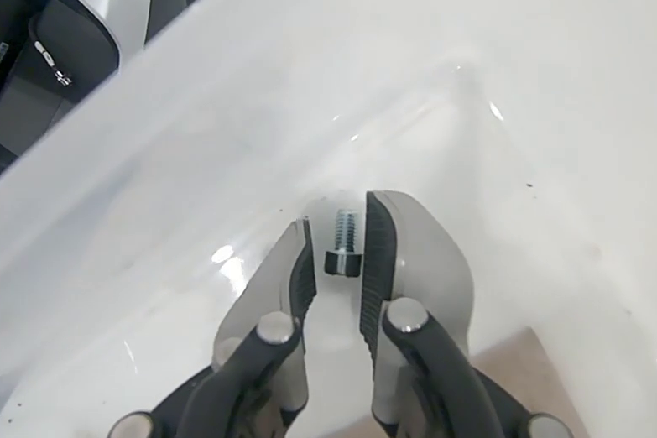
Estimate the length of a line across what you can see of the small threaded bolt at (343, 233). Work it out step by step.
Actual span ≈ 2.0 cm
Endpoints: (343, 210), (343, 276)
Apparent span = 276 - 210 = 66 px
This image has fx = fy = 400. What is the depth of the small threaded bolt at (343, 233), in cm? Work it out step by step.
Depth = focal length · actual span / apparent span = 400 · 2.0 / 66 = 12.1 cm
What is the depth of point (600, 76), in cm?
12.6
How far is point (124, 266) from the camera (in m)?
0.14
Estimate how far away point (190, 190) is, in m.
0.13
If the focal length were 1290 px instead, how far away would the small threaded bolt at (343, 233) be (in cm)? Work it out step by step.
Depth = focal length · actual span / apparent span = 1290 · 2.0 / 66 = 39.1 cm
